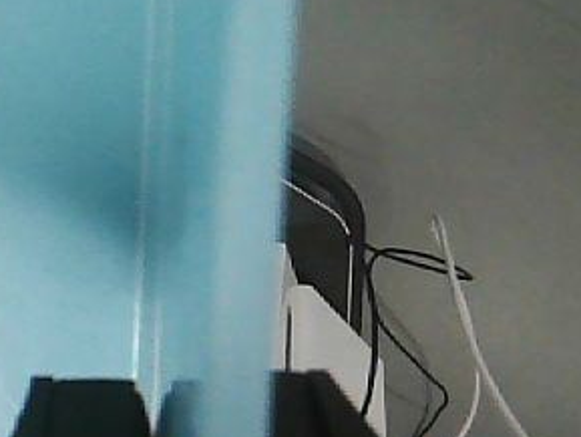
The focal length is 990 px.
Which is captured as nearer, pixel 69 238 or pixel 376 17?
pixel 69 238

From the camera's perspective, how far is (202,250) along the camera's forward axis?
13.7 centimetres

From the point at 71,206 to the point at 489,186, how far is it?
87.7cm

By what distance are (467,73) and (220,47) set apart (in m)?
0.884

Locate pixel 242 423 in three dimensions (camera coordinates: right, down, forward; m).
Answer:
(-0.004, 0.018, 0.088)

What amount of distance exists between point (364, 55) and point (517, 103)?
0.503ft

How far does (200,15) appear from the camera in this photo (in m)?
0.146

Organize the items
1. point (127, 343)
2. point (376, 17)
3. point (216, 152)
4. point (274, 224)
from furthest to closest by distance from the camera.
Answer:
point (376, 17)
point (127, 343)
point (216, 152)
point (274, 224)

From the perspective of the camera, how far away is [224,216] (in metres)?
0.102

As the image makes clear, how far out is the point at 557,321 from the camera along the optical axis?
1039mm

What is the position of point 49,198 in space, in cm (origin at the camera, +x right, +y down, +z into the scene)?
(-4.1, -0.3, 16.5)

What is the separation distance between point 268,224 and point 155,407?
0.258 feet

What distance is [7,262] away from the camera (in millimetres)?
166

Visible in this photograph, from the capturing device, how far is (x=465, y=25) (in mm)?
990

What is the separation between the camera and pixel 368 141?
100.9 centimetres

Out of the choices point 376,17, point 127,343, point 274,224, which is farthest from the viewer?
point 376,17

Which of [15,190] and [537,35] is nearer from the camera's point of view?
[15,190]

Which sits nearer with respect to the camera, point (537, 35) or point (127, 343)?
point (127, 343)

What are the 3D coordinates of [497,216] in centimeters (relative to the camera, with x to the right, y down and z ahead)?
(20.1, -0.3, 101.5)

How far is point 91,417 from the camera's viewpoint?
0.101 metres

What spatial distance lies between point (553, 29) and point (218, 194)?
3.094 ft

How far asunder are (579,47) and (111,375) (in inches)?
35.85

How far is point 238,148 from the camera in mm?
99
